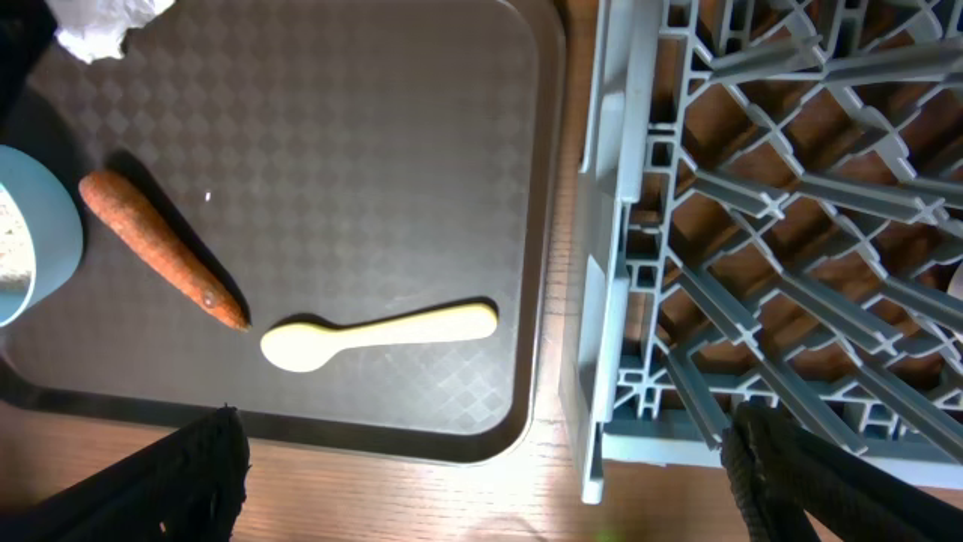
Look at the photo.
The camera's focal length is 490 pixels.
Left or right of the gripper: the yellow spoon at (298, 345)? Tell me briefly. Left!
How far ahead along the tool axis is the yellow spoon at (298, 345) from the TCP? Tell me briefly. Estimated 19.8 centimeters.
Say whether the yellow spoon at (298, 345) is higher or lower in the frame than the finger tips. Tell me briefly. The yellow spoon at (298, 345) is higher in the frame.
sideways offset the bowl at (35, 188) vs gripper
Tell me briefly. That's 26.3 centimeters to the left.
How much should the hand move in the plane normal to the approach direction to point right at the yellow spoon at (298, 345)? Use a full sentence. It's 11.8 centimeters to the left and 10.8 centimeters down in the gripper's frame.
